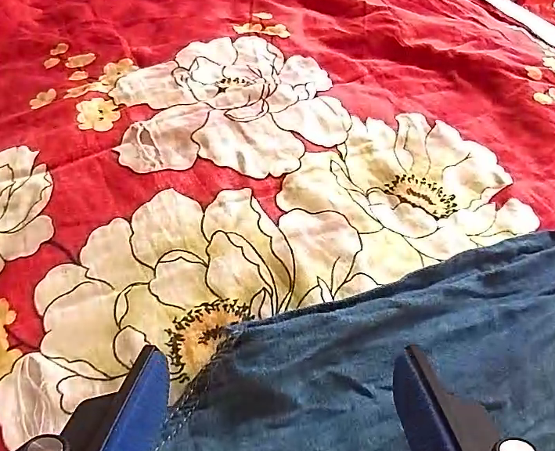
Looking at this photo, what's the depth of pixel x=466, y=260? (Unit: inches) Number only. 8.8
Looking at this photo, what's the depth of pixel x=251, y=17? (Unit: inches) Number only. 16.1
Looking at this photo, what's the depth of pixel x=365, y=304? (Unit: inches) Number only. 7.8
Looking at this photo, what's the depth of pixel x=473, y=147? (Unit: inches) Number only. 12.3
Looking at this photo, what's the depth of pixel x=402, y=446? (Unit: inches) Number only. 6.5
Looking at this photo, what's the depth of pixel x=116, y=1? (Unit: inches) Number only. 16.7
